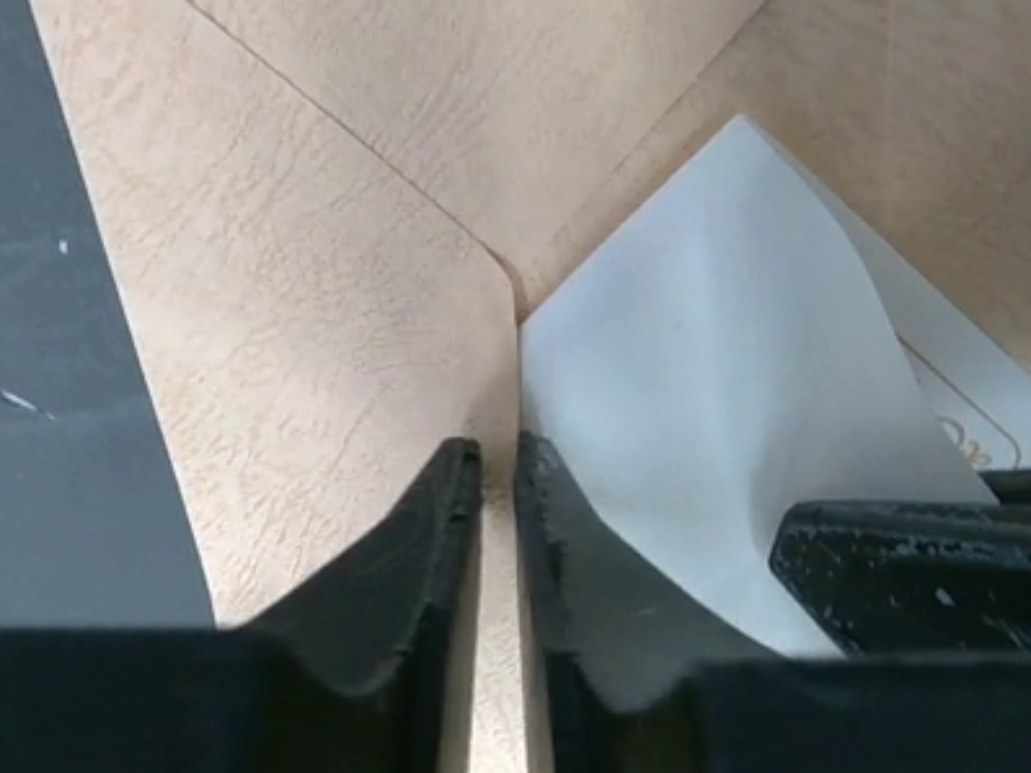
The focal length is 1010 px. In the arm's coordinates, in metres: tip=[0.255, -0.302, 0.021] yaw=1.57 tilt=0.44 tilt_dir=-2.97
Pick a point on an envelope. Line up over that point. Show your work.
Envelope: pixel (375, 73)
Where the gripper would land: (499, 433)
Error right in the picture ~ -0.015 m
Error up in the picture ~ 0.055 m
Picture right, in the arm's axes = (cos(yaw), sin(yaw)) = (cos(1.57), sin(1.57)) = (0.001, 1.000)
Picture up, in the arm's axes = (-sin(yaw), cos(yaw)) = (-1.000, 0.001)
Move = error right * picture right + error up * picture up = -0.015 * (0.001, 1.000) + 0.055 * (-1.000, 0.001) = (-0.055, -0.015) m
Target = tip + move = (0.255, -0.302) + (-0.055, -0.015) = (0.200, -0.317) m
Distance to move = sqrt((-0.055)**2 + (-0.015)**2) = 0.057 m
Lined up already (within 0.02 m)? 0.057 >= 0.02, so no
